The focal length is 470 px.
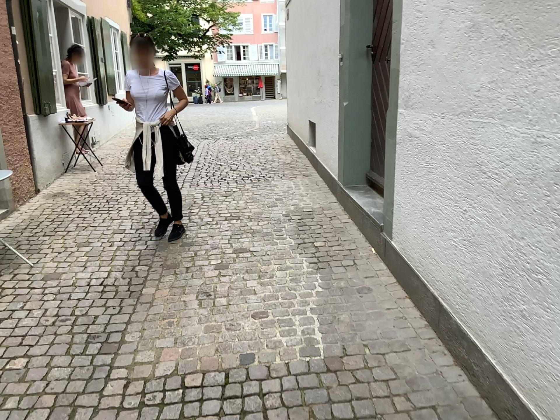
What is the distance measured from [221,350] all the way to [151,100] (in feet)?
7.08

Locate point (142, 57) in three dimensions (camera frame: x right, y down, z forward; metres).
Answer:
(-1.05, -1.20, 3.66)

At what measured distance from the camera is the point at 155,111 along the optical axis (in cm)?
368

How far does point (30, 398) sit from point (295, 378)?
118cm

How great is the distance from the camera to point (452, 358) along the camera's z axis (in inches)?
86.3

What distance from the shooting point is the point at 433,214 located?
2.40m

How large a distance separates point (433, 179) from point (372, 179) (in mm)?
1963

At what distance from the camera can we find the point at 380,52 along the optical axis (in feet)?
12.9

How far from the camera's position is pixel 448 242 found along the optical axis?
7.33 feet

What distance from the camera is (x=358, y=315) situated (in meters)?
2.62

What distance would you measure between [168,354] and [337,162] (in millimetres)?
3046

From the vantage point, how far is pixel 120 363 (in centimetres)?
231

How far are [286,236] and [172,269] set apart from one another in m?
0.99

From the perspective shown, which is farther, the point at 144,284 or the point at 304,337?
the point at 144,284

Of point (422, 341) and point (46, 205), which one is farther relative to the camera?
point (46, 205)

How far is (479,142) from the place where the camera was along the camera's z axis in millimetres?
1896

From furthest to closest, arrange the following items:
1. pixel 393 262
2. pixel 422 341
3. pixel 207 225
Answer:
pixel 207 225
pixel 393 262
pixel 422 341

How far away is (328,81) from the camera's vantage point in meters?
4.99

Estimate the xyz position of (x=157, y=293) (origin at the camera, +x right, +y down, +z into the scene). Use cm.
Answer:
(-76, 53, 299)

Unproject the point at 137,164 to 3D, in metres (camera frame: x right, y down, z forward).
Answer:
(-1.12, -0.38, 3.80)

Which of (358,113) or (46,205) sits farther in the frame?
(46,205)

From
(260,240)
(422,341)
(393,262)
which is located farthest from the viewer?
(260,240)

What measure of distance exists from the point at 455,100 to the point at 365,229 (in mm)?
1724
